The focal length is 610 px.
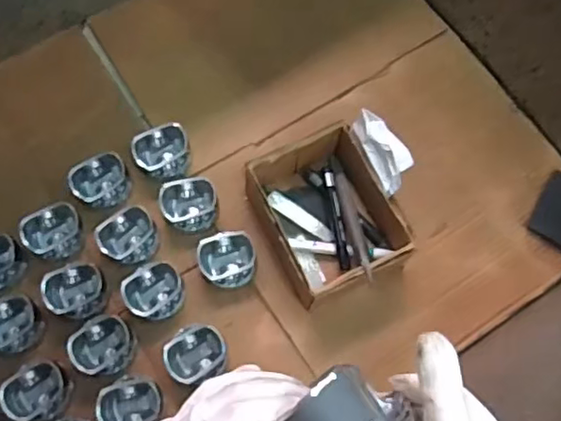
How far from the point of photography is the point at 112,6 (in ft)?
3.02

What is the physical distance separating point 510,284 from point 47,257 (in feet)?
2.07

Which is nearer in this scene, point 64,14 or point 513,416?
point 513,416

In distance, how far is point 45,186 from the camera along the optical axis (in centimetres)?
91.2

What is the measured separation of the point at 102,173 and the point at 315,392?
63.2cm

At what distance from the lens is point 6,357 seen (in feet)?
2.59

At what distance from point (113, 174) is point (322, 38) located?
0.38 meters

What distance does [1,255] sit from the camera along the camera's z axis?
79.9 cm

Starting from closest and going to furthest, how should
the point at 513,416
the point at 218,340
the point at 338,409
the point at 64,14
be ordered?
the point at 338,409 → the point at 513,416 → the point at 218,340 → the point at 64,14

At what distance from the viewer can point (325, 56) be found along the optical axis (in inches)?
37.04

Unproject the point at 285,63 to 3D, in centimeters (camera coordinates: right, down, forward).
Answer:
(0.7, -22.8, 94.3)

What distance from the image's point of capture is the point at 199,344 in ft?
2.55

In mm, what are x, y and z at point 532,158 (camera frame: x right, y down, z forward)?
(357, -74, 877)

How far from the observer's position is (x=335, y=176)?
851 mm

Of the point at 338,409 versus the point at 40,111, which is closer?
the point at 338,409

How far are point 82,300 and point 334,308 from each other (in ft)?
1.11

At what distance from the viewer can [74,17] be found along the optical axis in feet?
2.95

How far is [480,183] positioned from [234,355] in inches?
16.56

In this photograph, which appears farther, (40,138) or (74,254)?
(40,138)

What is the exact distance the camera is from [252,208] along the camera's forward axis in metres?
0.85

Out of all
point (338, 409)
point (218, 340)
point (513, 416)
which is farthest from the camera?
point (218, 340)

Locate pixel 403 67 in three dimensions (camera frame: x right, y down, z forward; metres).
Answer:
(0.183, -0.214, 0.918)

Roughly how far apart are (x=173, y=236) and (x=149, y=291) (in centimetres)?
8.3
